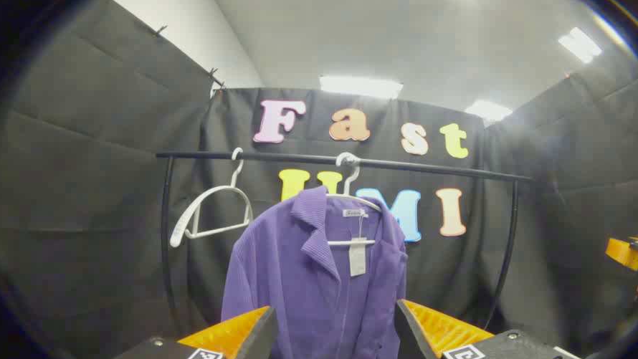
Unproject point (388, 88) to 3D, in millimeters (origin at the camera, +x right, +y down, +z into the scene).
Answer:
(1075, -1644, 3223)

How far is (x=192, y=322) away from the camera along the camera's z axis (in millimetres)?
847

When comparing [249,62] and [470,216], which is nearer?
[470,216]

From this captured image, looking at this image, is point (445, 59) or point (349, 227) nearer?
point (349, 227)

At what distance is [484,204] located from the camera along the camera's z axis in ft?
3.654

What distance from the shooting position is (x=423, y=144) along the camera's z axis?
130.2 centimetres

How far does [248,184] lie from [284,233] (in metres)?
0.925

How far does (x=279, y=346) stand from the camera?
0.299m

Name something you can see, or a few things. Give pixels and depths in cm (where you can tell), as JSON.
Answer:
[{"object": "white plastic hanger", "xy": [351, 183]}, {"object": "black metal rail", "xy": [310, 158], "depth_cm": 48.1}, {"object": "purple ribbed jacket", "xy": [319, 289], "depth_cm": 33.9}]

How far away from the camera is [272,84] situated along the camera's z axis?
144.84 inches

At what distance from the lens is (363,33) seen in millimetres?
2187

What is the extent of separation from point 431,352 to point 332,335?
447 millimetres

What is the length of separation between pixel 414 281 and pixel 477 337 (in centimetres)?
119.5

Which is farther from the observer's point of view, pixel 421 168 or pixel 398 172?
pixel 398 172

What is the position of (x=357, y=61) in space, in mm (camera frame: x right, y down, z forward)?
(517, -1908, 2825)

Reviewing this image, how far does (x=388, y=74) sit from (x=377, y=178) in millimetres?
2606

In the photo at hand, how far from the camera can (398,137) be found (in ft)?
4.341

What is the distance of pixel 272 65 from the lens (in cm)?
309.2
